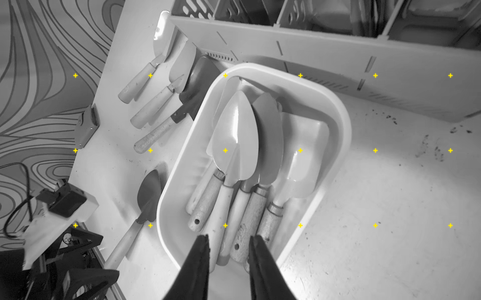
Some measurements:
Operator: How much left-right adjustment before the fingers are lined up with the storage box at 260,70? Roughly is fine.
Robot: Right by 3cm
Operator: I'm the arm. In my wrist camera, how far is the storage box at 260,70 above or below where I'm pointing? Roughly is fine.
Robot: Up by 8cm
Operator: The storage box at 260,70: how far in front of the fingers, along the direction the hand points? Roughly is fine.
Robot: About 14cm
